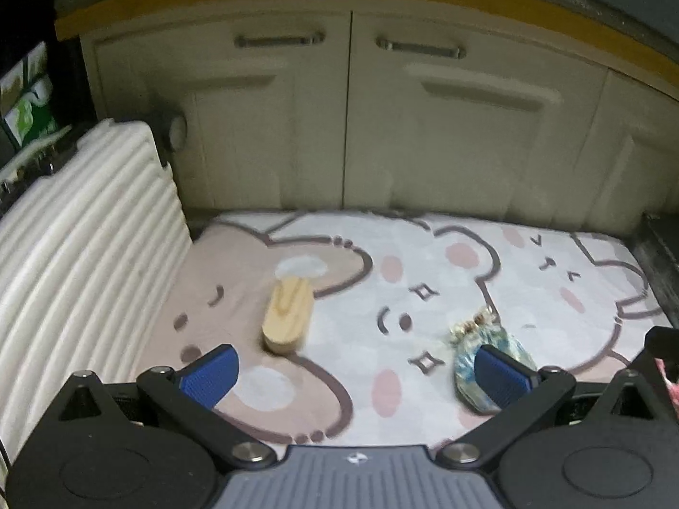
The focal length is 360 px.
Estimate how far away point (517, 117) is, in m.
0.417
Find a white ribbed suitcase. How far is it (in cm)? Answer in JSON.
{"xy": [69, 260], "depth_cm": 22.9}
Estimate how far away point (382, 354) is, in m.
0.361
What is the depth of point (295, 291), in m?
0.389
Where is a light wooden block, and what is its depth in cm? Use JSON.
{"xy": [288, 315], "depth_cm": 36.5}
